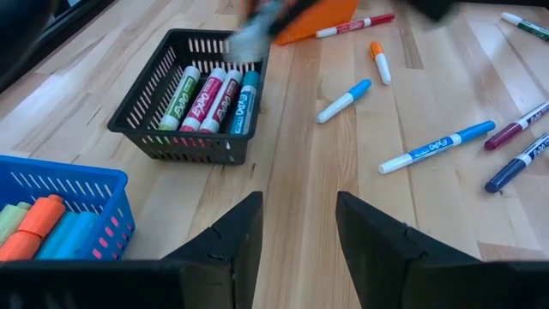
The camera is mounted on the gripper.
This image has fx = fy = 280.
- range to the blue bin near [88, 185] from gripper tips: 16 centimetres
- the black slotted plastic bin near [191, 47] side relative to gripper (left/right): Left
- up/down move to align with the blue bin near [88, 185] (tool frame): 3 centimetres down
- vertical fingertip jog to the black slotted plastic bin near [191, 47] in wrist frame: 6 centimetres up
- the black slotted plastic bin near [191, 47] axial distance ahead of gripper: 23 centimetres
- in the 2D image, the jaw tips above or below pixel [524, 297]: Above
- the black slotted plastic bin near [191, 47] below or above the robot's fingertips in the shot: Above
